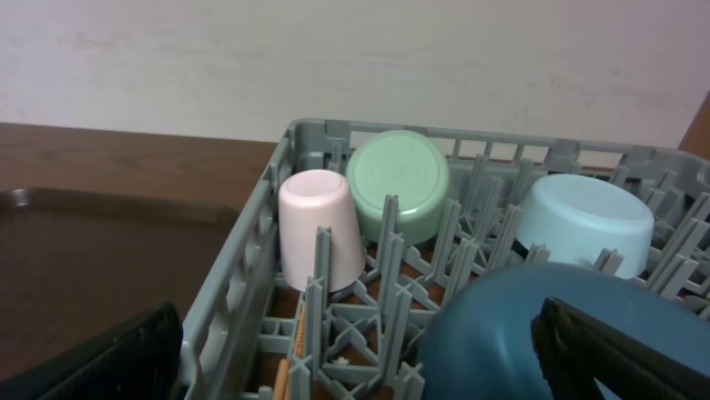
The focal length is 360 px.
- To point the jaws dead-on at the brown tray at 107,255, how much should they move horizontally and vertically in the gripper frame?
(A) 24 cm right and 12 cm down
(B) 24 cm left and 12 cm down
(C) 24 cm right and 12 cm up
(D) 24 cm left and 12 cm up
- (B)
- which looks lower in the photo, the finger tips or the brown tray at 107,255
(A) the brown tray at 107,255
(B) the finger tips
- (B)
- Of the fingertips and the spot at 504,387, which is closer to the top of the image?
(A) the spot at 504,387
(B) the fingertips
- (B)
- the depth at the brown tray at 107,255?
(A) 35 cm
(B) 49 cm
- (A)
